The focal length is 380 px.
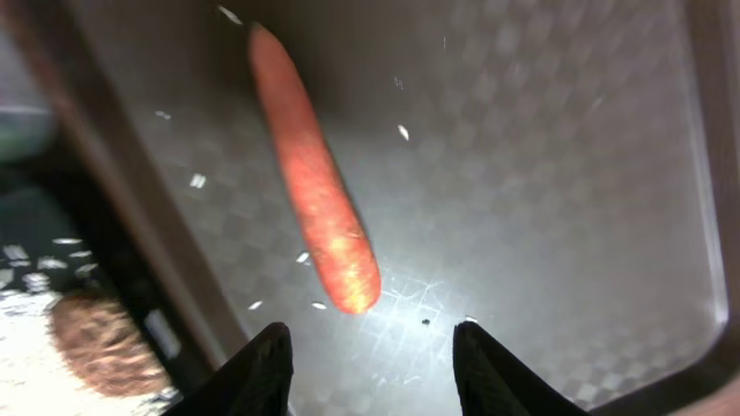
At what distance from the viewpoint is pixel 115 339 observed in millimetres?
167

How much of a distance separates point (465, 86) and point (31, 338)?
24.8 centimetres

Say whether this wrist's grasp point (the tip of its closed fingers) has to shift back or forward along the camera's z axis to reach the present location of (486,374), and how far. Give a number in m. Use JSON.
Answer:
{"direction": "back", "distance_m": 0.026}

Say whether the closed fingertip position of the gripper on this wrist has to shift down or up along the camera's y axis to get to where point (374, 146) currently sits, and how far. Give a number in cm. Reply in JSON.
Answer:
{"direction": "up", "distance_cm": 6.4}

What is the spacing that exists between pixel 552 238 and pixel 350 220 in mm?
118

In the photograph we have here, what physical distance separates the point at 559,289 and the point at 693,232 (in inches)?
3.52

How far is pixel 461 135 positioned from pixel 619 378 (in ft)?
0.630

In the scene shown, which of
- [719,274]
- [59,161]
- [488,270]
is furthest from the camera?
[719,274]

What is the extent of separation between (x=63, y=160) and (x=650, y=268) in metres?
0.316

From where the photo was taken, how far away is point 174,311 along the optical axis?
18.1 centimetres

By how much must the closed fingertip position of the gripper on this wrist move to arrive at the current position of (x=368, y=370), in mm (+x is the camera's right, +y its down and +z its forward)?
(-2, 59, 119)

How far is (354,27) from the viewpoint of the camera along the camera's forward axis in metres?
0.173

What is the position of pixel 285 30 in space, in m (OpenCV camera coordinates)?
(-0.040, -0.081, 0.169)

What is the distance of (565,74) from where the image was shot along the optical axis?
0.627 ft

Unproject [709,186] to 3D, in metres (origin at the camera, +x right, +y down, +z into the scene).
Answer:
(0.195, -0.013, 0.215)

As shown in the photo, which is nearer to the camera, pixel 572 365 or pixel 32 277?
pixel 32 277

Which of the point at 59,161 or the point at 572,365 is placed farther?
the point at 572,365

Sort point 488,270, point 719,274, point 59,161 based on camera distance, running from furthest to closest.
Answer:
point 719,274 → point 488,270 → point 59,161

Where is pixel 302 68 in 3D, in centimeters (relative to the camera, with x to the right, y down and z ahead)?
(-3.3, -6.5, 17.4)

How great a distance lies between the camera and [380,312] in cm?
20.7

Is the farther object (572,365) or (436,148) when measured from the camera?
(572,365)

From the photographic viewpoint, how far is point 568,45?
18.8 cm

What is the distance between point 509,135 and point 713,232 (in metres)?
0.147

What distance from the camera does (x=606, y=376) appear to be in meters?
0.238

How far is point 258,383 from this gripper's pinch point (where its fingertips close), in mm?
32

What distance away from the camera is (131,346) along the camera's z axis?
0.169 meters

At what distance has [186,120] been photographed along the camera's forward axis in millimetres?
172
